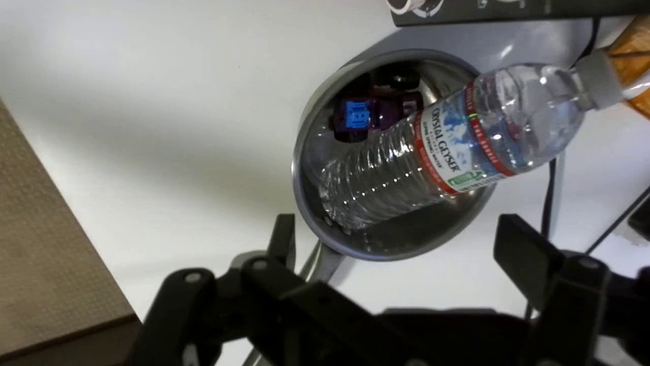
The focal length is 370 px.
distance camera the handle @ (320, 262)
roughly 37.0 centimetres
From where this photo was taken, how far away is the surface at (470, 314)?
roughly 9.5 centimetres
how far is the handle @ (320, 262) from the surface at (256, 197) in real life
roughly 9.2 centimetres
